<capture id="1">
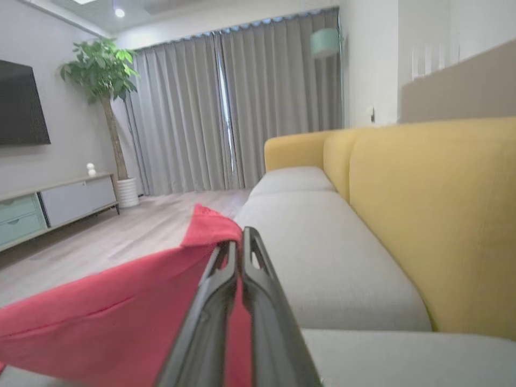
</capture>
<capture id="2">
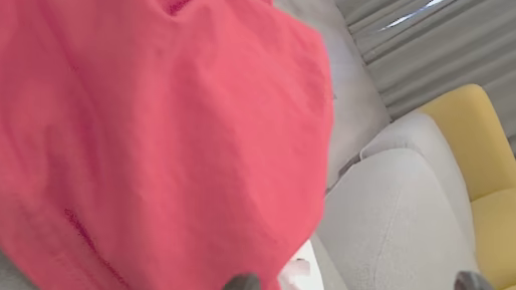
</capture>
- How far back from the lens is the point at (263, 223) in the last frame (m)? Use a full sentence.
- From where the picture was taken, the point at (263, 223) in the last frame is about 0.2 metres away.
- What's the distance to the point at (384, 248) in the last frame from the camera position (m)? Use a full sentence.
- The camera is separated from the point at (384, 248) in the last frame by 0.7 metres.
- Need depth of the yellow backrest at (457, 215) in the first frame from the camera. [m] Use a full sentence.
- Relative to the camera, the yellow backrest at (457, 215) in the first frame sits at a depth of 0.5 metres.
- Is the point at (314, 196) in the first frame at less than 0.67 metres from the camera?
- No
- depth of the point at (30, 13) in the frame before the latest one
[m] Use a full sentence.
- The point at (30, 13) in the frame before the latest one lies at roughly 2.4 metres from the camera.
